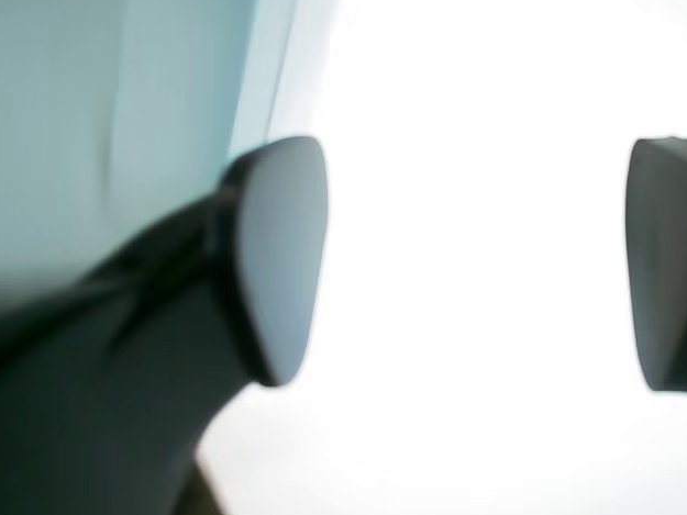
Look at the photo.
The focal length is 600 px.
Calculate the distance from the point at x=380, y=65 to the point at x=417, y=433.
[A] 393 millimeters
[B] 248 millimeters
B
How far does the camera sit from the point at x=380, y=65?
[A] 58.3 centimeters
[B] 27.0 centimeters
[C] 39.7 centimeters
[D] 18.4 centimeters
C
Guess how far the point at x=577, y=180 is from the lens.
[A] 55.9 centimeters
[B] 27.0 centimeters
B
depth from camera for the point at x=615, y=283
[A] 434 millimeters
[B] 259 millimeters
B
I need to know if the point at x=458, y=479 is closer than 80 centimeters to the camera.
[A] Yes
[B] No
A
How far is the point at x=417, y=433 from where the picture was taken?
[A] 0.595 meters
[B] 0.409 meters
B
